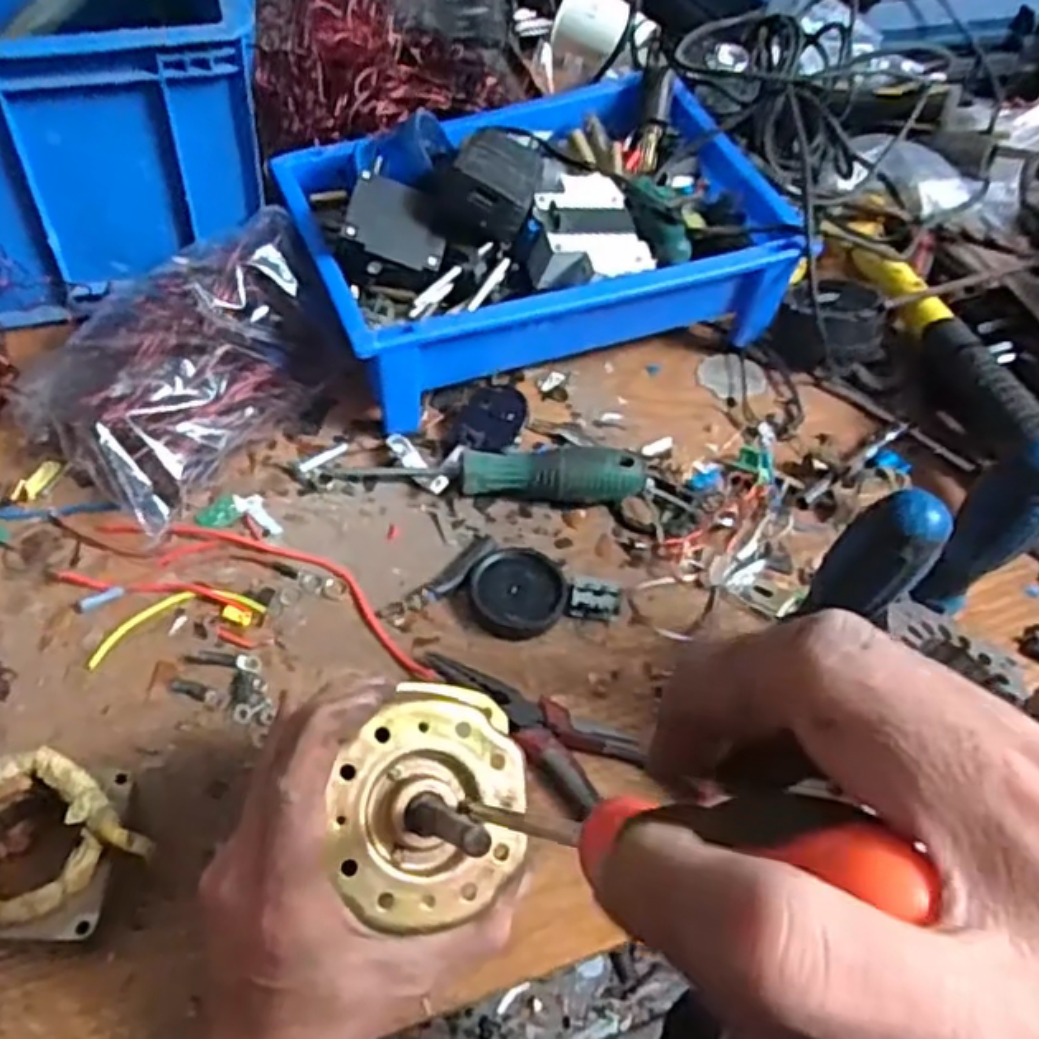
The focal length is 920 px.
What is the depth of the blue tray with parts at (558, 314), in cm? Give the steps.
Edges: (337, 321), (791, 203)
Actual size: about 32.1 cm
Apparent size = sqrt((791 - 337)^2 + (321 - 203)^2) = 469 px
Depth = focal length * actual size / apparent size = 920 * 32.1 / 469 = 63.0 cm
